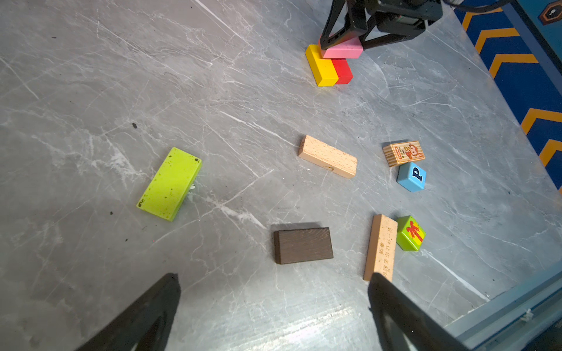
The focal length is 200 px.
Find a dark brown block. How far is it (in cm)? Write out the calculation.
Position in the image: (303, 246)
Opposite edges: (273, 247), (331, 242)
Size in the image = sqrt((331 - 273)^2 + (247 - 242)^2) = 58 px
Real size: about 6.2 cm
Distance from the camera = focal length * real size / size in the image = 200 * 6.2 / 58 = 21.4 cm
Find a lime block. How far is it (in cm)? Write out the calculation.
Position in the image: (170, 183)
Opposite edges: (155, 175), (187, 193)
Size in the image = sqrt((187 - 155)^2 + (193 - 175)^2) = 37 px
Real size: about 3.2 cm
Distance from the camera = focal length * real size / size in the image = 200 * 3.2 / 37 = 17.3 cm
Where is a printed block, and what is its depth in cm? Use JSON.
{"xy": [402, 153], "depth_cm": 28.6}
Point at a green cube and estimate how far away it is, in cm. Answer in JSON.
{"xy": [410, 233], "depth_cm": 24.0}
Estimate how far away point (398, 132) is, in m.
0.321
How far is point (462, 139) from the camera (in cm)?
36.9
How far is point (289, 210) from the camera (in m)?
0.224
